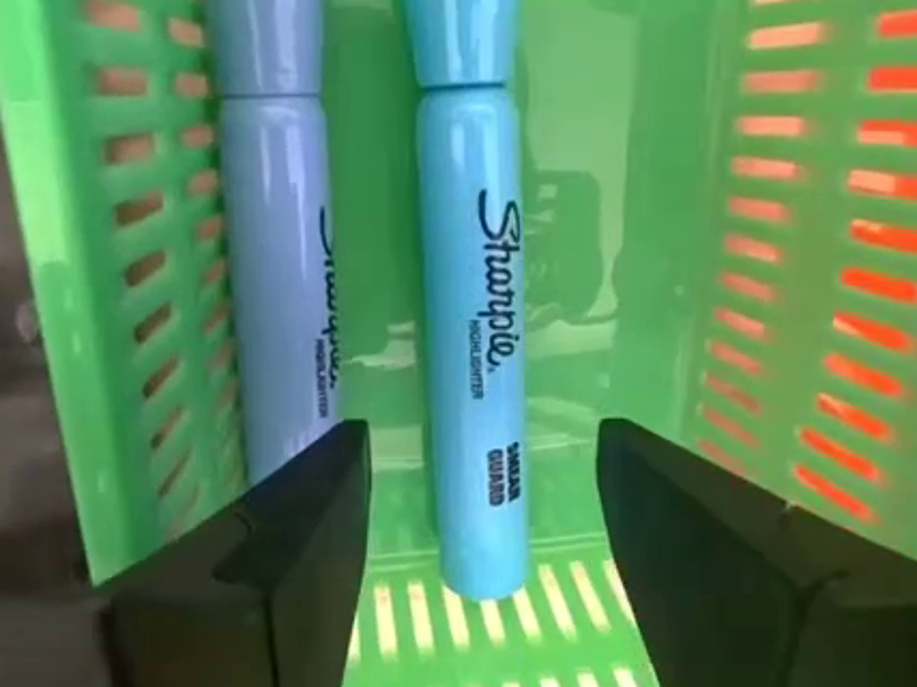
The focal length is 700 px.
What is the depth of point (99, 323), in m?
0.07
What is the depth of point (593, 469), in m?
0.15
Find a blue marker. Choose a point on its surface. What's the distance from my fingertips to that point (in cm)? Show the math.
Where the fingertips would meet: at (491, 456), depth ≈ 11.0 cm
Blue marker: at (475, 164), depth ≈ 10.4 cm
Forward = object depth − fingertip depth = 10.4 − 11.0 = -0.6 cm
Right of the fingertips ≈ -0.3 cm
Down from the fingertips ≈ -4.5 cm
Total distance = √(forward² + right² + down²) = √((-0.6)² + (-0.3)² + (-4.5)²) = 4.5 cm
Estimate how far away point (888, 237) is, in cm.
9.8
